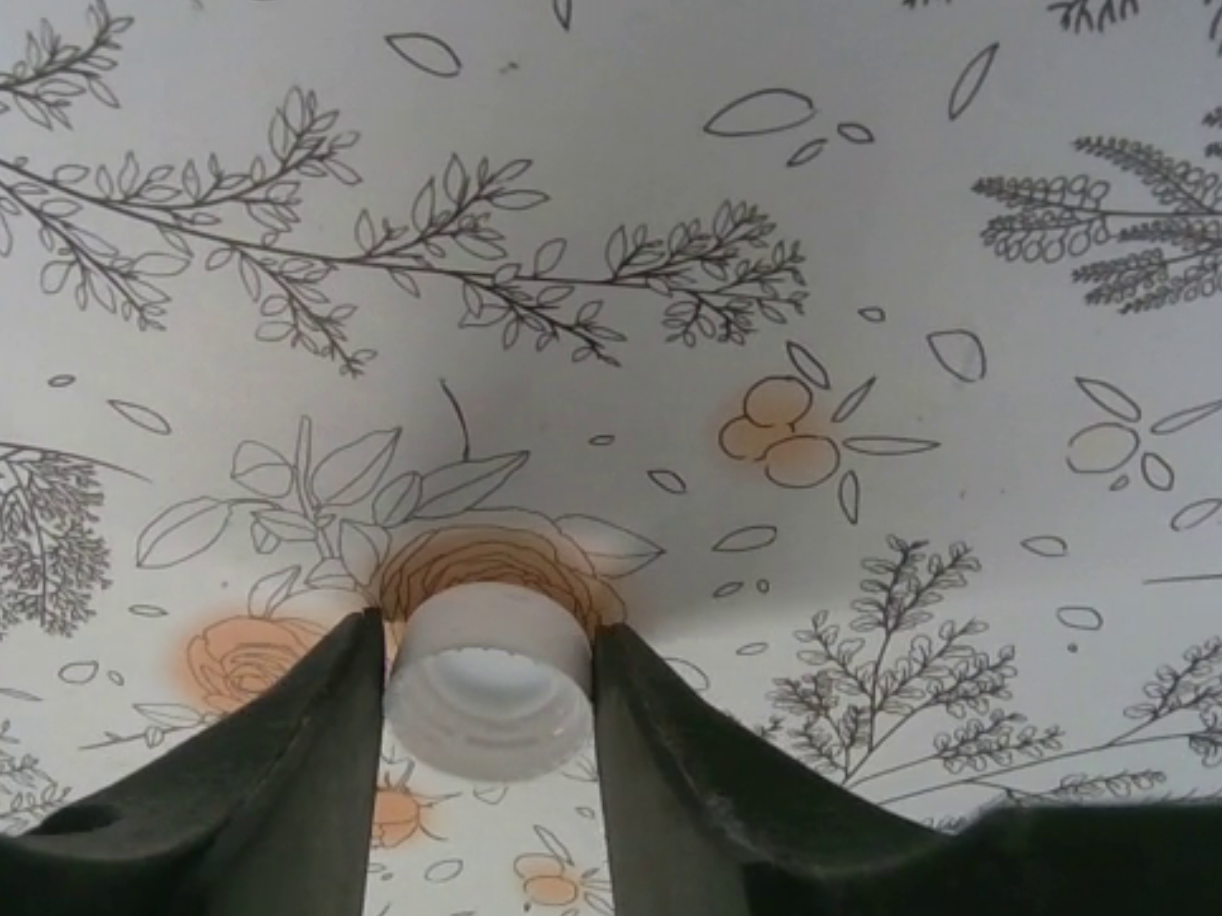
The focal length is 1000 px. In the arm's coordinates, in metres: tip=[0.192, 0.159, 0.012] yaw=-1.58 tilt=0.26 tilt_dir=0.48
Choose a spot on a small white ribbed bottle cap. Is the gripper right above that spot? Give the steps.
Small white ribbed bottle cap: pixel (489, 671)
Spot straight below the gripper: (486, 637)
Gap right in the image ≈ 0.001 m
Gap up in the image ≈ -0.001 m
Image right, in the arm's axes = (cos(yaw), sin(yaw)) = (cos(-1.58), sin(-1.58)) = (-0.009, -1.000)
Image up, in the arm's axes = (-sin(yaw), cos(yaw)) = (1.000, -0.009)
Move = gap right * image right + gap up * image up = 0.001 * (-0.009, -1.000) + (-0.001) * (1.000, -0.009) = (-0.001, -0.001) m
New position = tip + move = (0.192, 0.159) + (-0.001, -0.001) = (0.191, 0.158) m
Length of the move = sqrt((-0.001)^2 + (-0.001)^2) = 0.001 m
Lined up (within 0.02 m)? 0.001 < 0.02, so yes
